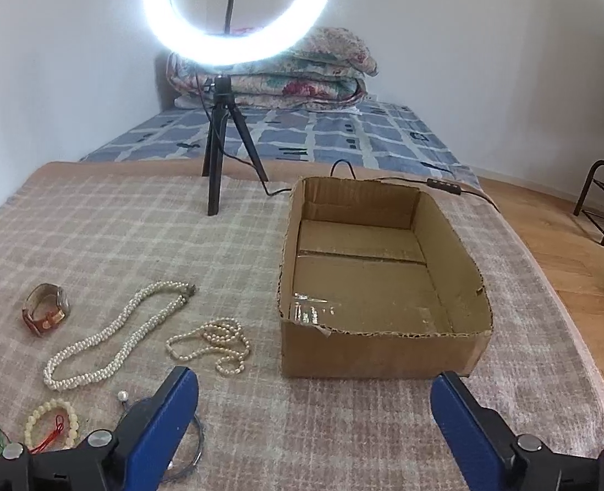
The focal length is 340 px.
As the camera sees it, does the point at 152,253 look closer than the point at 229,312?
No

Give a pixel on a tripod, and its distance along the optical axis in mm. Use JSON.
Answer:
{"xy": [217, 153], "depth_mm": 463}

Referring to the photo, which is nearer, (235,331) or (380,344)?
(380,344)

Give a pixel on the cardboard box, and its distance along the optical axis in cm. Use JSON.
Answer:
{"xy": [381, 352], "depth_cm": 22.1}

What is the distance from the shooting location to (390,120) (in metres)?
1.168

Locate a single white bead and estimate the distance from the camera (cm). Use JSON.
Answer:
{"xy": [122, 396], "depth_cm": 21.9}

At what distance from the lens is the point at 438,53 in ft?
4.465

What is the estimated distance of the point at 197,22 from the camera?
4.168ft

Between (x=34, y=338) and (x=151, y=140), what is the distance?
27.46 inches

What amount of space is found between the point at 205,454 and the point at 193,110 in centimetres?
117.9

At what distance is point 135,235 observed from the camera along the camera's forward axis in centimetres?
41.0

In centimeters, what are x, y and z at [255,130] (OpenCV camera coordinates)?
(-12.8, -31.9, 89.5)

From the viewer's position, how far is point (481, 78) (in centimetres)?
138.8

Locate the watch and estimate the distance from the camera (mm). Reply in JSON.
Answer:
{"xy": [56, 318], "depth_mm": 269}

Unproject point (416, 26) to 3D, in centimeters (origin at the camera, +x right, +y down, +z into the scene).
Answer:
(52.5, -106.0, 130.5)

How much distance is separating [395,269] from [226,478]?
10.87 inches

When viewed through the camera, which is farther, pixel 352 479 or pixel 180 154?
pixel 180 154

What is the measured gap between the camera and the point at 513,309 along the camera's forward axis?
323 mm

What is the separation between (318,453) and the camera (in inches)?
7.88

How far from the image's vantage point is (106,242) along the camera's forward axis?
1.287ft

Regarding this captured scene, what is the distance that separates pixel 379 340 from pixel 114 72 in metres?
1.034
